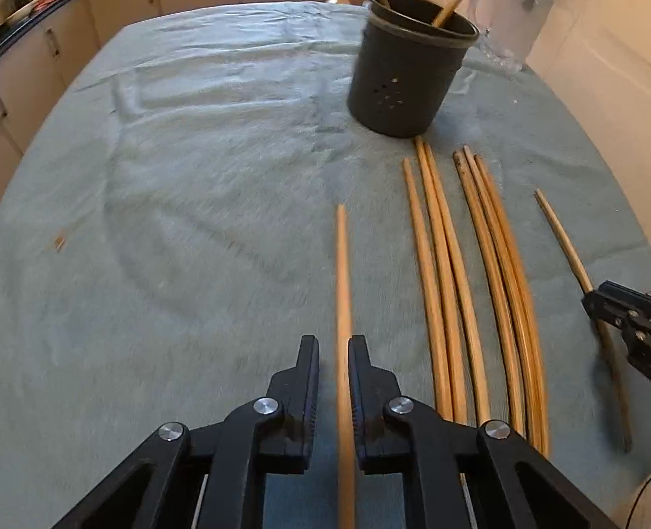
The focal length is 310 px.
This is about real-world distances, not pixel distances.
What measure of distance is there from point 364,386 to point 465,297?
102mm

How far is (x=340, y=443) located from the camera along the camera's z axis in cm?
12.9

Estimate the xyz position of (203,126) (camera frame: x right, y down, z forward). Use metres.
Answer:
(-0.096, -0.107, 0.213)

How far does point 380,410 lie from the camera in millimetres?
81

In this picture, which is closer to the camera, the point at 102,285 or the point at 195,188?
the point at 102,285

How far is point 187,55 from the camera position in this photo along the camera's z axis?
268mm

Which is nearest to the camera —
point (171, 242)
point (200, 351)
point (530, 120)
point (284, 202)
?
point (200, 351)

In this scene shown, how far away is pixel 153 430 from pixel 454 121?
326mm

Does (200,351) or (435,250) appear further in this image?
(435,250)

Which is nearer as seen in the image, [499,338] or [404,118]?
[499,338]

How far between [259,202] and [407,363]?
127mm

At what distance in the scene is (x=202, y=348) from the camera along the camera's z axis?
14.4 cm

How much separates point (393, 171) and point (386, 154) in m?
0.017

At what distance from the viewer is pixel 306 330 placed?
0.155 m

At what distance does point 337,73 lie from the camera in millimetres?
264

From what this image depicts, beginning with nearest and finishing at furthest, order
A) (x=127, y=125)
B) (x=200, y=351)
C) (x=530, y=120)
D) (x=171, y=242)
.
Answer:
(x=200, y=351), (x=171, y=242), (x=127, y=125), (x=530, y=120)

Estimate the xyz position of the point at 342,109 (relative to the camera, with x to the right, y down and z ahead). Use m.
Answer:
(0.014, -0.129, 0.237)

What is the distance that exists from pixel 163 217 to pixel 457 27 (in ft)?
0.824

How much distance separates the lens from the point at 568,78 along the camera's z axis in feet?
1.290

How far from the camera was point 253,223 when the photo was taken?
0.179m

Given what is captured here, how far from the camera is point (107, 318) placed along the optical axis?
14.3cm

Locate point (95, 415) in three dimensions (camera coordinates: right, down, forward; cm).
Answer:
(-12.3, 8.0, 11.8)

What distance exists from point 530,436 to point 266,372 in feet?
0.513
